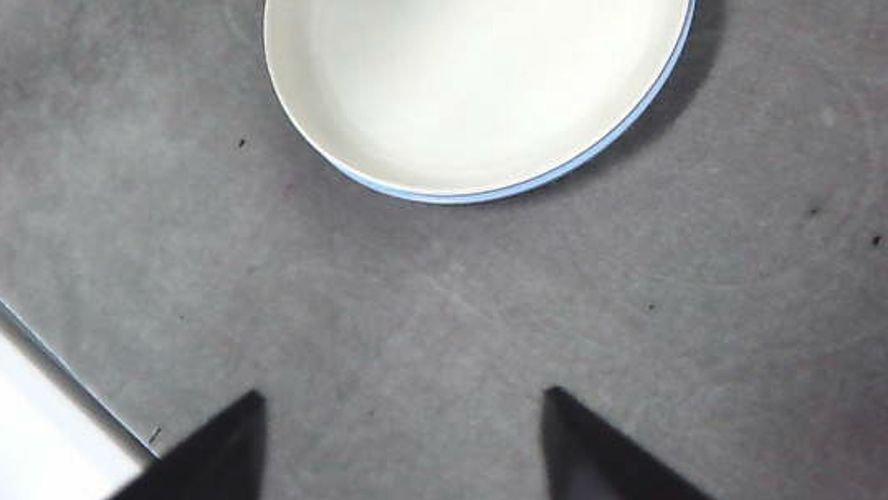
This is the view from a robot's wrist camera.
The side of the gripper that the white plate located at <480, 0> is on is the right.
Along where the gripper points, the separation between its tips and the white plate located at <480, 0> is twenty-nine centimetres.
